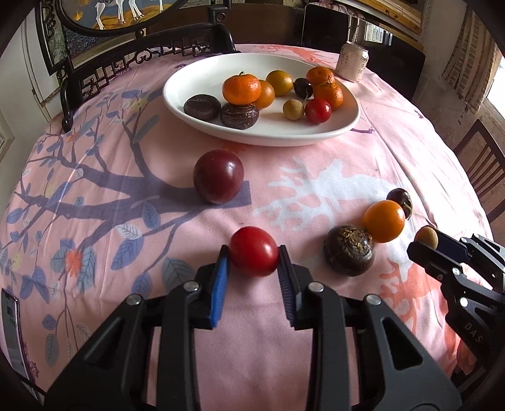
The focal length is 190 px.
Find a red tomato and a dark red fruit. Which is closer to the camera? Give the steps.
Red tomato: pixel (253, 250), depth ~ 10.5 cm
Dark red fruit: pixel (218, 173), depth ~ 13.3 cm
Comparison: 10.5 < 13.3
Answer: red tomato
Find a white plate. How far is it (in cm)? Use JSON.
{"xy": [204, 76], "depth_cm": 25.1}
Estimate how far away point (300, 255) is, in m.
0.137
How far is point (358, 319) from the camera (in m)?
0.063
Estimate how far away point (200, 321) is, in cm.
6.5
